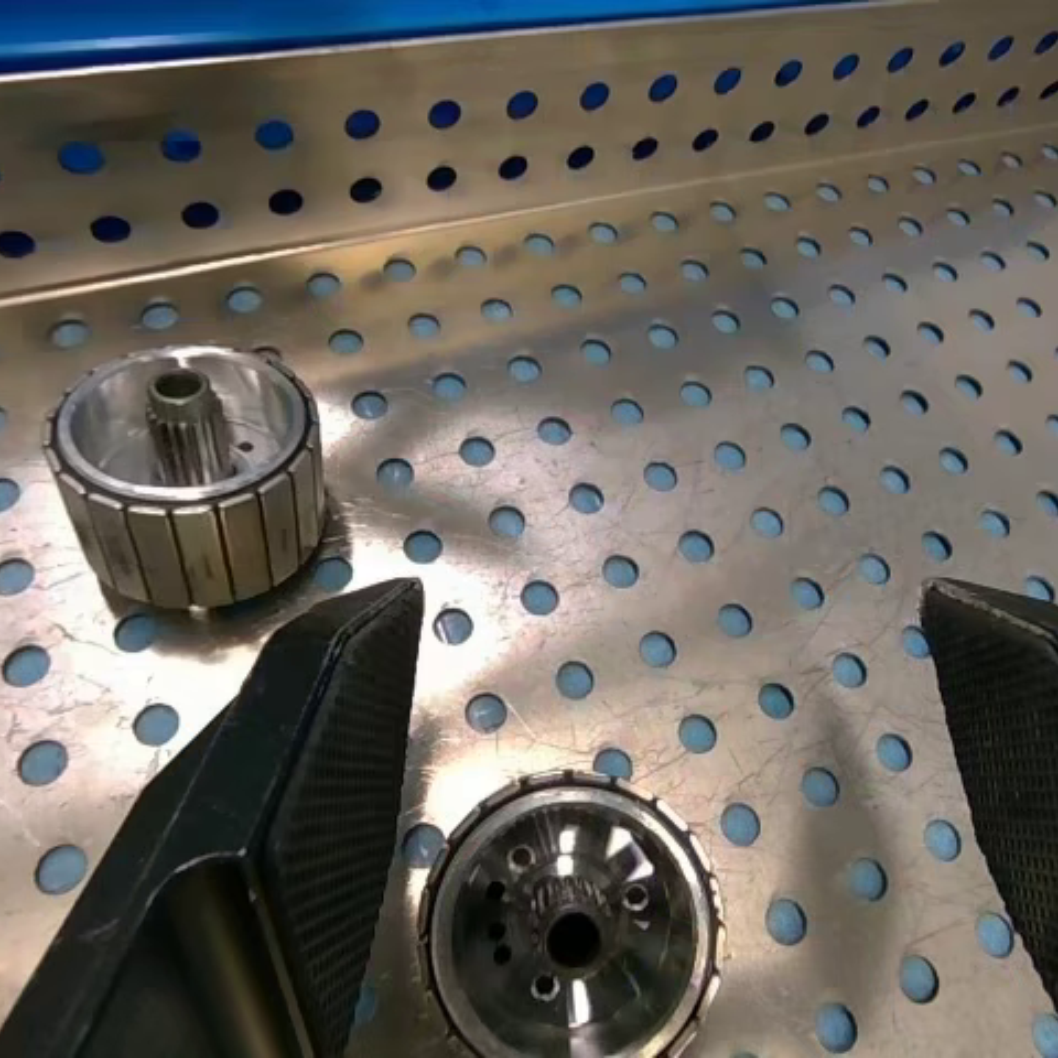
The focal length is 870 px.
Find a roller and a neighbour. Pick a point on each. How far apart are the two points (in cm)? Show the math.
Roller: at (569, 922), depth ≈ 10.7 cm
Neighbour: at (186, 477), depth ≈ 12.2 cm
Offset in the image plane ≈ 7.8 cm
Depth offset = 12.2 − 10.7 = 1.5 cm
Straight-line distance = √(offset in the image plane² + depth offset²) = √(7.8² + 1.5²) = 7.9 cm
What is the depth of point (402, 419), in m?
0.16
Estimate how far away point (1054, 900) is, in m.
0.07
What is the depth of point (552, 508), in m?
0.15
